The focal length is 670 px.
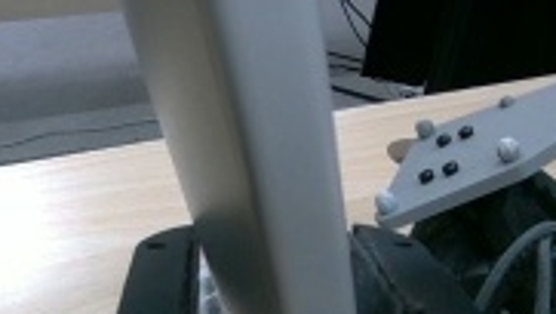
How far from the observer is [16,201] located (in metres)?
0.431

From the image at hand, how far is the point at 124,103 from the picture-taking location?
1.990m

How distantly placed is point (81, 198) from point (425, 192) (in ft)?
1.022

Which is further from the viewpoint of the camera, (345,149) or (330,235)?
(345,149)

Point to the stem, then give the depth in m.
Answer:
[247, 96], 0.069 m

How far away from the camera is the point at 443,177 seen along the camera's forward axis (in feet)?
0.597

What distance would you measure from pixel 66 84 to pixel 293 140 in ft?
6.921

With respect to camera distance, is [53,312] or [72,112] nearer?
[53,312]

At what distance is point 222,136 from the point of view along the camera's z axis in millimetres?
75

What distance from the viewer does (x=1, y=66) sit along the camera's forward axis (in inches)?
83.97

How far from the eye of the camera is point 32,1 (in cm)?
155.0

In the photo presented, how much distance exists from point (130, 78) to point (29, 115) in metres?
0.374

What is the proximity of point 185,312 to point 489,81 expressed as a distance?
167.4 cm

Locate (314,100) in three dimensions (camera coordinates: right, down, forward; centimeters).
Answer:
(0.4, -0.6, 7.2)

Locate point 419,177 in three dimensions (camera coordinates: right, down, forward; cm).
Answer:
(3.9, 0.6, 18.9)

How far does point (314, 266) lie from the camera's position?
81 mm

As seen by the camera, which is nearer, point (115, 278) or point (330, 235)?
point (330, 235)

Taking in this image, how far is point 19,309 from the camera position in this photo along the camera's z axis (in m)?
0.347
